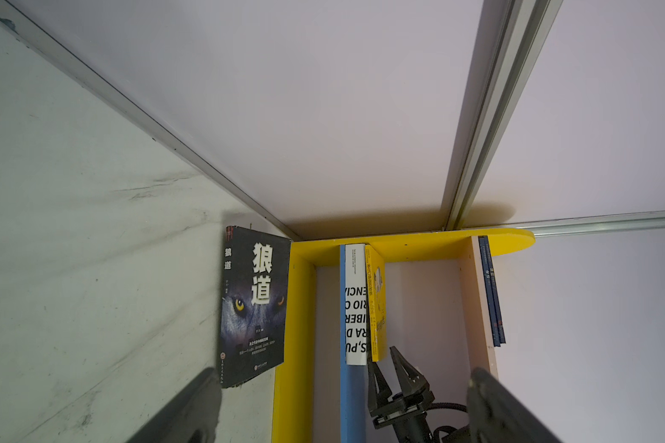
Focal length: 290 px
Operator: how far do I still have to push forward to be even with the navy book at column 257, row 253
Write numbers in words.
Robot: thirty-four centimetres
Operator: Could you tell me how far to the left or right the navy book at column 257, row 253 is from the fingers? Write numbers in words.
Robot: fourteen centimetres left
